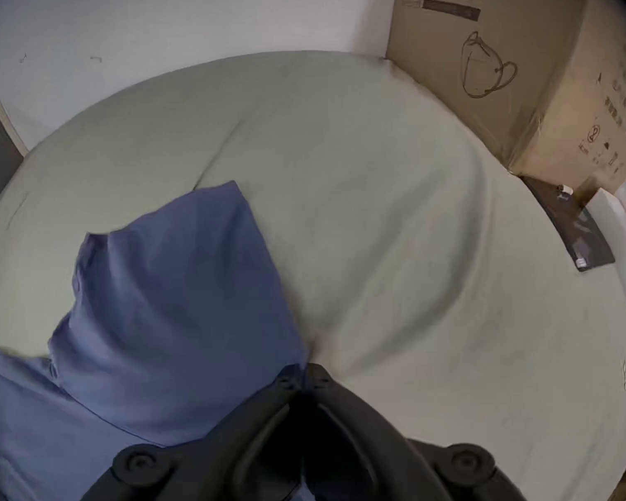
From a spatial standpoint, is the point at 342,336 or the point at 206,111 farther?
the point at 206,111

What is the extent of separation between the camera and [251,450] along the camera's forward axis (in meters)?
0.05

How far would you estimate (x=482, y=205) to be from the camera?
196 mm

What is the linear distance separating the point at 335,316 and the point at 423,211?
119mm

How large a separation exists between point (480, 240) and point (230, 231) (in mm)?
205

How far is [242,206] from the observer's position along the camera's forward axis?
17.7 cm

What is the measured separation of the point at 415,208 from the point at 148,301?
0.707ft

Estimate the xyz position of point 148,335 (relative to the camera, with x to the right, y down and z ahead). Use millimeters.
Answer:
(-105, 53, 119)

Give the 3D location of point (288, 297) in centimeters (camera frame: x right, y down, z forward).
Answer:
(-1.5, 2.8, 14.0)

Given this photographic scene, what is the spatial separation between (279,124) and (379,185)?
14.2cm

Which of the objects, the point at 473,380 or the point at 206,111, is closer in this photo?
the point at 473,380

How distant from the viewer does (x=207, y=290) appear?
138mm

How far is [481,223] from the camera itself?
0.599 feet

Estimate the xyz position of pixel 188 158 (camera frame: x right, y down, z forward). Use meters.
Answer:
(-0.131, -0.101, 0.216)

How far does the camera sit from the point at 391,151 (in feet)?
0.75

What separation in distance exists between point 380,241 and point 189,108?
0.35 meters

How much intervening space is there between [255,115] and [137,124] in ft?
0.73

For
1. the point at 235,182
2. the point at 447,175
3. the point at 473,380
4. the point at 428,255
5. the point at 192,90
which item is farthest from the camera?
the point at 192,90

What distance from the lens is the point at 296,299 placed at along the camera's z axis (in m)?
0.14

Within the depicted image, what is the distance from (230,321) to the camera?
12.9 cm

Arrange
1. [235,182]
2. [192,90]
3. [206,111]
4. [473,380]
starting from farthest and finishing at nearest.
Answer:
[192,90] > [206,111] > [235,182] > [473,380]

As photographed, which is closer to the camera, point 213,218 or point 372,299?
point 372,299

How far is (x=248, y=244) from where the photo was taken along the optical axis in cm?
15.8
